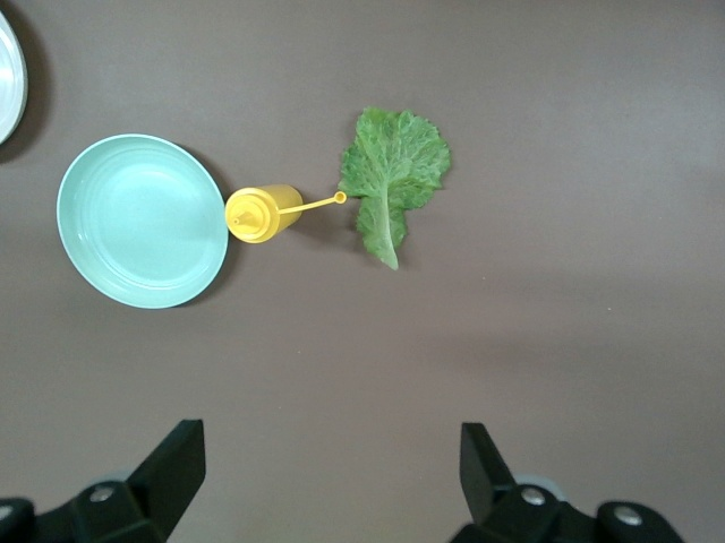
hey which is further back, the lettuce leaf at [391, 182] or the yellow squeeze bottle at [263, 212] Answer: lettuce leaf
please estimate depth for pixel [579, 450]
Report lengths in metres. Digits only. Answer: 0.567
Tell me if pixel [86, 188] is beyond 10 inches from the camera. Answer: Yes.
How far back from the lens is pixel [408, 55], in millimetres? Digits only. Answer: 468
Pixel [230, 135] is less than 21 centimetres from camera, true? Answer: No.
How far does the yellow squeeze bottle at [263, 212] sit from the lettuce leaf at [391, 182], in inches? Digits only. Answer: 6.6
